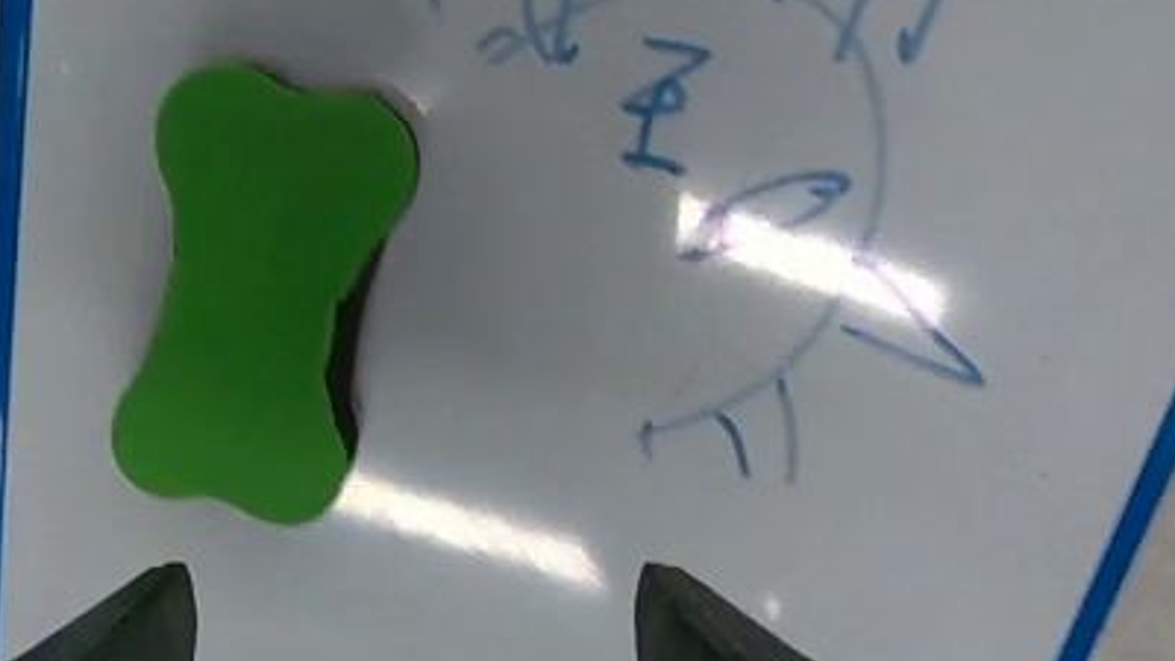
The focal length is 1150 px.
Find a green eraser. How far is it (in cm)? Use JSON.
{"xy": [289, 183], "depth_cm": 20.0}
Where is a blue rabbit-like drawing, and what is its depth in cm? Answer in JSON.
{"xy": [832, 207], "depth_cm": 19.7}
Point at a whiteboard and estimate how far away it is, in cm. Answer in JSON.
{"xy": [870, 98], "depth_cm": 19.1}
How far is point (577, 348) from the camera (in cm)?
20.9
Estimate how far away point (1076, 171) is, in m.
0.192
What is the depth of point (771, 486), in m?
0.215
